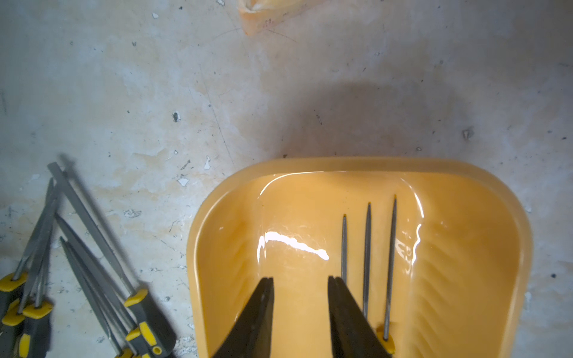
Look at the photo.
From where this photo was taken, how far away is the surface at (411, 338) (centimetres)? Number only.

17.5

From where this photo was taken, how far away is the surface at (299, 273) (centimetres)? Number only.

16.9

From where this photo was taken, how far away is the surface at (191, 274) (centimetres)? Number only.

9.8

